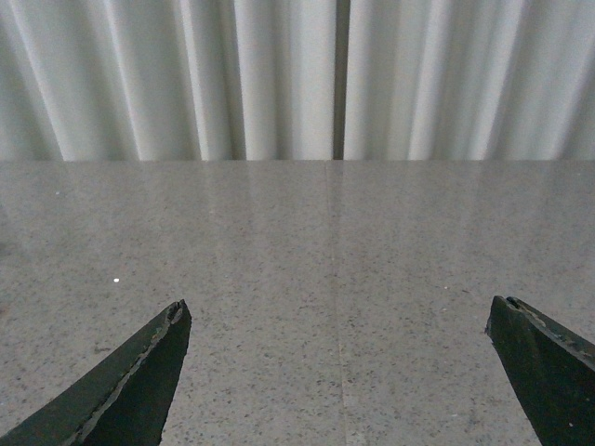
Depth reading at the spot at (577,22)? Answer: 56.1 cm, roughly.
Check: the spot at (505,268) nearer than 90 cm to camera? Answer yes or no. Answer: yes
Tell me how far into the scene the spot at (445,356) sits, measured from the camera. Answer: I'd say 28.7 cm.
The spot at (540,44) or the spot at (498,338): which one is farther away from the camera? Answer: Looks like the spot at (540,44).
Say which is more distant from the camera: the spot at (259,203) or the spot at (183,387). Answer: It would be the spot at (259,203).
